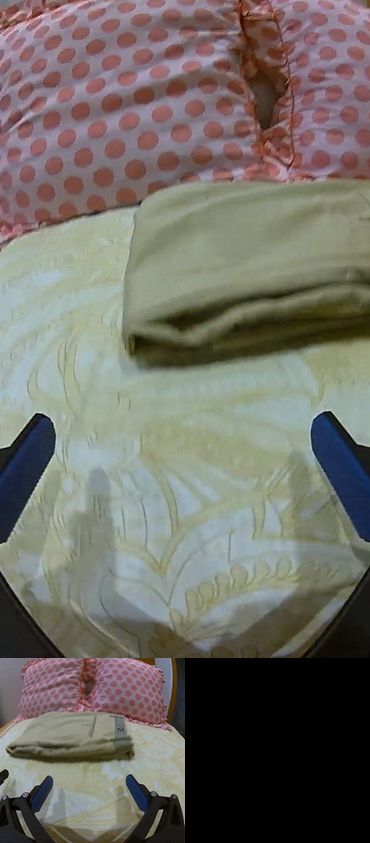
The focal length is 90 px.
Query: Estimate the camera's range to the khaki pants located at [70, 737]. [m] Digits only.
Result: 0.187
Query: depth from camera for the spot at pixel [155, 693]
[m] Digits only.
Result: 0.270
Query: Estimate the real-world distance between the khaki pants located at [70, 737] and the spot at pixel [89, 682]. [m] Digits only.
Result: 0.418
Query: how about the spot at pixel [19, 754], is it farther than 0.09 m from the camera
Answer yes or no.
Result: Yes.
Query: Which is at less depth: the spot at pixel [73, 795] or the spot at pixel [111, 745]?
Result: spot at pixel [73, 795]
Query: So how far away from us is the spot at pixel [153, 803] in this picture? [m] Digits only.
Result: 0.051
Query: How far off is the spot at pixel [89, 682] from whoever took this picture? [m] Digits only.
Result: 0.392
